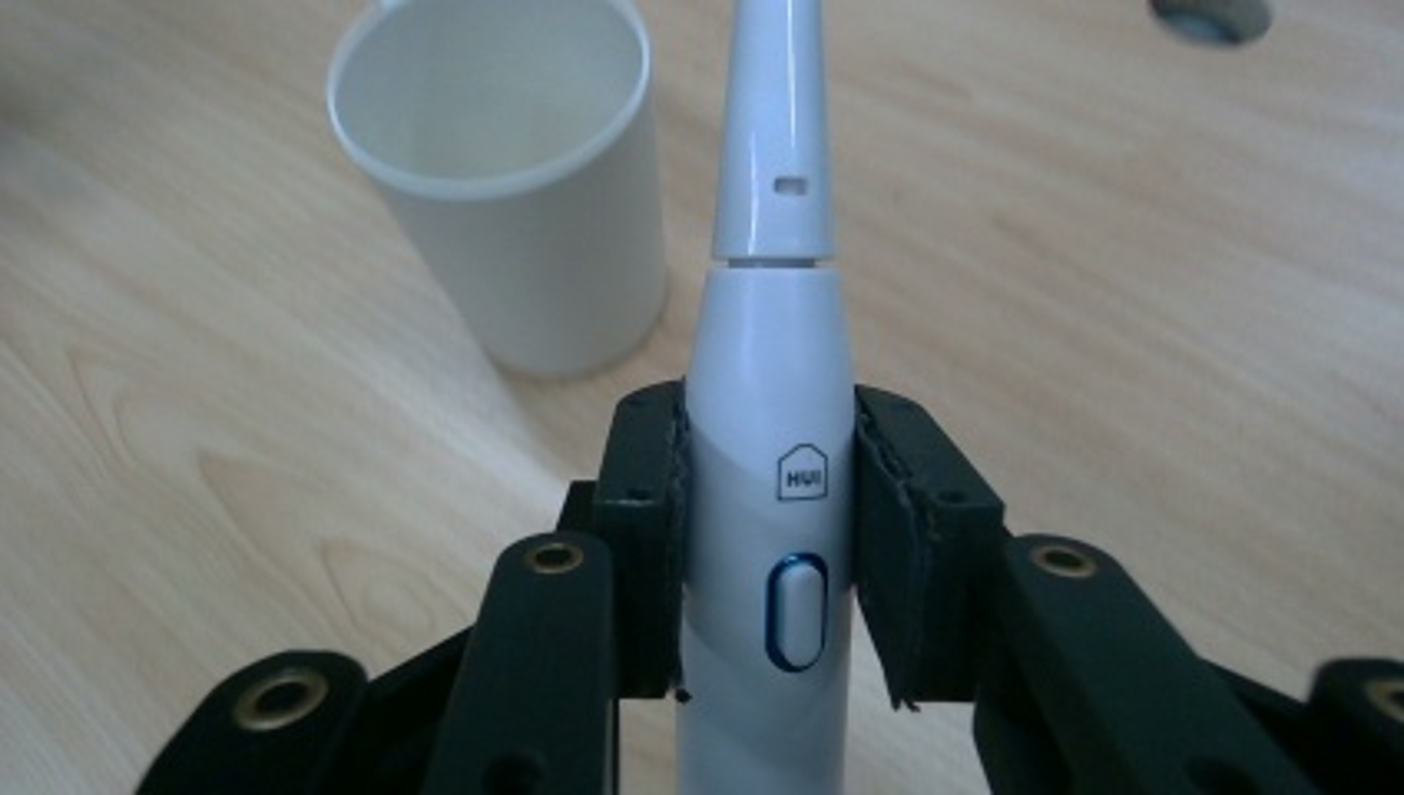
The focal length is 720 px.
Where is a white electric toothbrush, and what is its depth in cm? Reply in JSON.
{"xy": [766, 594], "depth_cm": 8.6}
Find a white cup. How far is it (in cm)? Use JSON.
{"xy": [488, 107], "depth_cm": 20.6}
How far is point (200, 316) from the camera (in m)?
0.26
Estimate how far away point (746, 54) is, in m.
0.09
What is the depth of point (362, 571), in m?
0.21
